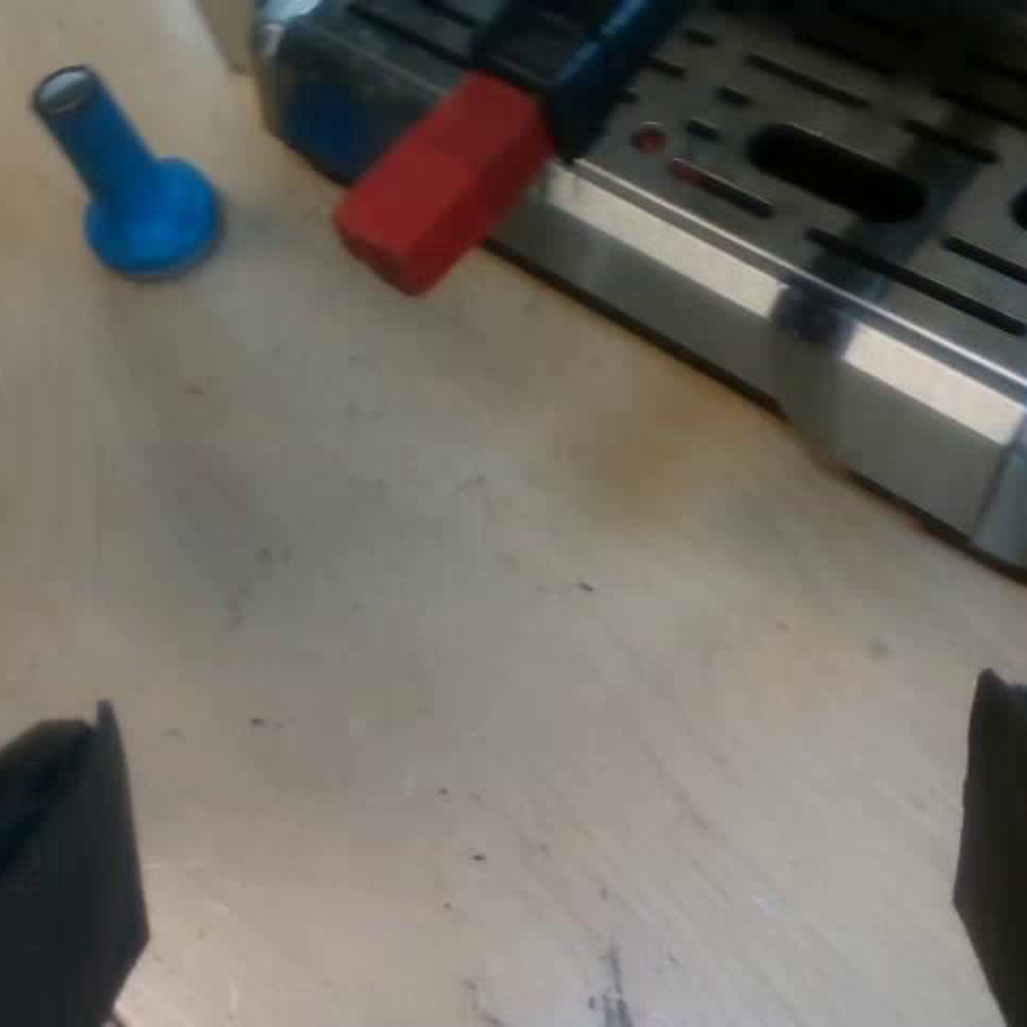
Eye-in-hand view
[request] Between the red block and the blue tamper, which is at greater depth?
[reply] the blue tamper
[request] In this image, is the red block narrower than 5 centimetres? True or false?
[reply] true
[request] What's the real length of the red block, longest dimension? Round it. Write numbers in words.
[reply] five centimetres
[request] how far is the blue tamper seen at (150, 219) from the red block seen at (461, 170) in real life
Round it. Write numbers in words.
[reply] twenty-two centimetres
